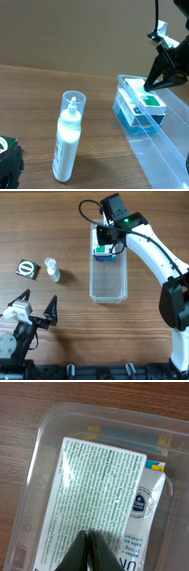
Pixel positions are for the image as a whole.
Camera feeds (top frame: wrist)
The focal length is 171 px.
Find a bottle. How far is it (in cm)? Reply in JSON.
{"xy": [67, 139], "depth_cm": 21.4}
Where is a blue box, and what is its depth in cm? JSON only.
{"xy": [133, 114], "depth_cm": 35.9}
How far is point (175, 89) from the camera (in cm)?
74.7
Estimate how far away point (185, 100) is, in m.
0.671
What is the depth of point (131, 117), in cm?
36.8
